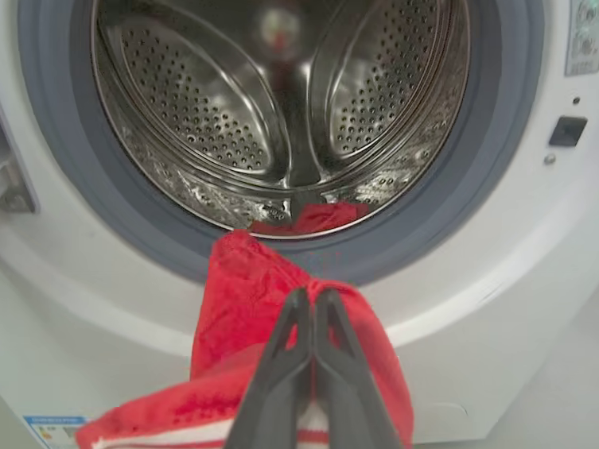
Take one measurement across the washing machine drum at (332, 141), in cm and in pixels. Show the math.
Real span ≈ 33.6 cm
Edges: (48, 141), (517, 141)
Span in the image = 517 - 48 = 469 px
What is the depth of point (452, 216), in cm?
33.2
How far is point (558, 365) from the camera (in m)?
0.734
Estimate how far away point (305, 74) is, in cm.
59.6
